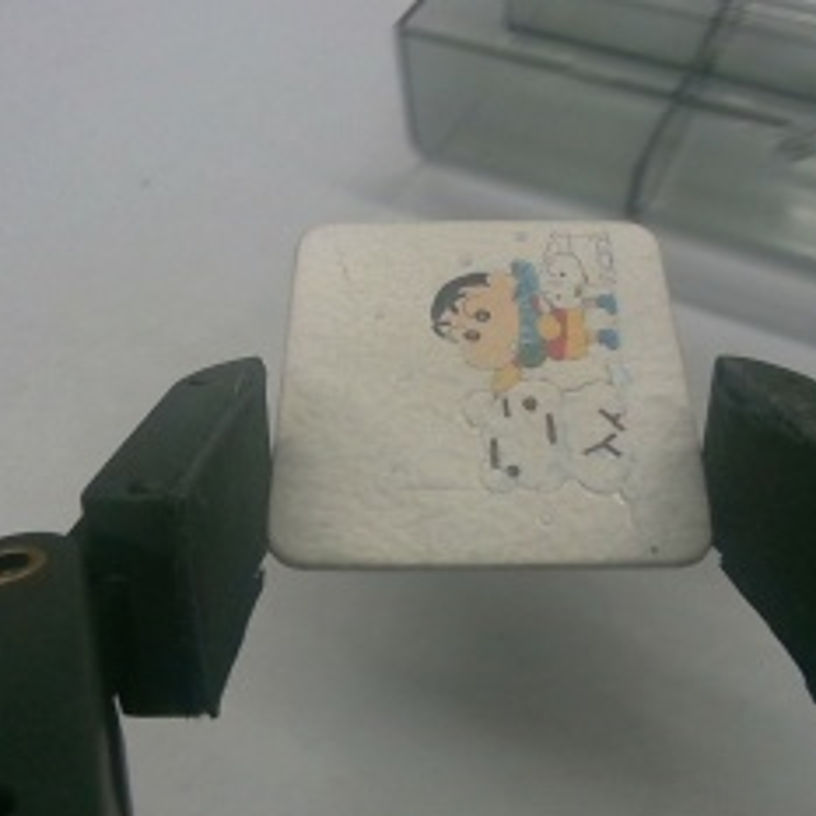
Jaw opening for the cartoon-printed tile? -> 5.1 cm
